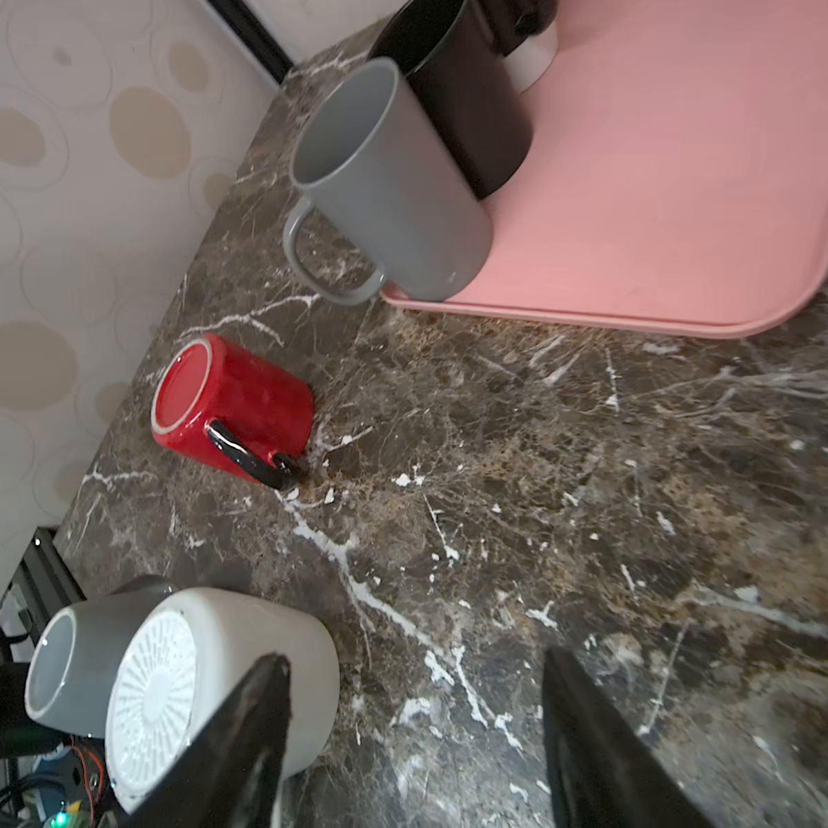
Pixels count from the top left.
Suppose a haze effect is added that grows stronger toward the bottom of the picture; which of the black mug seen at column 448, row 36 or the red mug seen at column 232, row 406 looks hazier?
A. the red mug
B. the black mug
A. the red mug

Coming at the handle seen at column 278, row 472 from the same side as the black mug seen at column 448, row 36: is that the left or right in the camera image?
A. right
B. left
A. right

Horizontally speaking, is the handle between the black mug seen at column 448, row 36 and the right edge of the image?
A. yes
B. no
B. no

If the red mug seen at column 232, row 406 switched sides relative to the gripper, would it end up on the camera's left?
A. no
B. yes
A. no

If y grows downward from the top of the photo, does the red mug seen at column 232, row 406 have a bigger y than the black mug seen at column 448, row 36?
A. no
B. yes
B. yes

